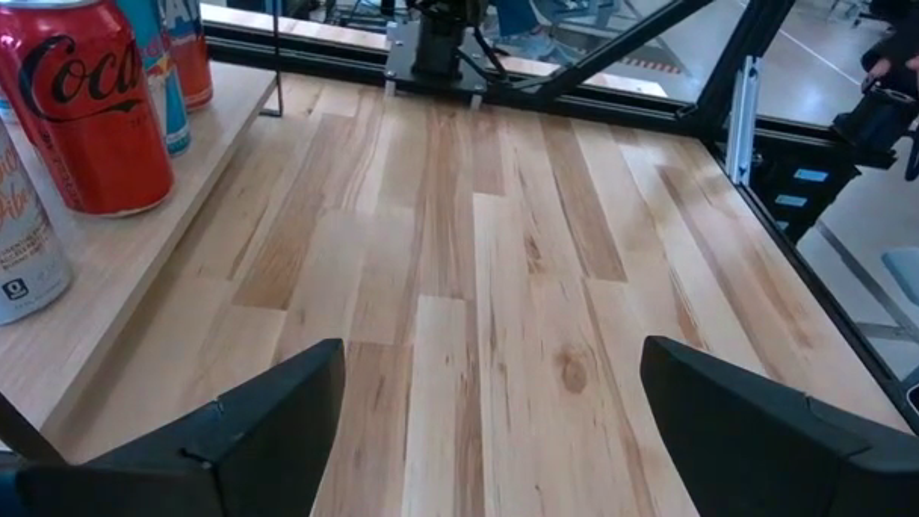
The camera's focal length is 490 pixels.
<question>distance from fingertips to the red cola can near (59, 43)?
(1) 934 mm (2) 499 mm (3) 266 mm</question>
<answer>(3)</answer>
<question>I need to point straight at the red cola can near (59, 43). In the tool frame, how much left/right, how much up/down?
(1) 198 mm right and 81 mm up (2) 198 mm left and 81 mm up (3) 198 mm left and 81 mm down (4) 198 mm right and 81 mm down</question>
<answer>(2)</answer>
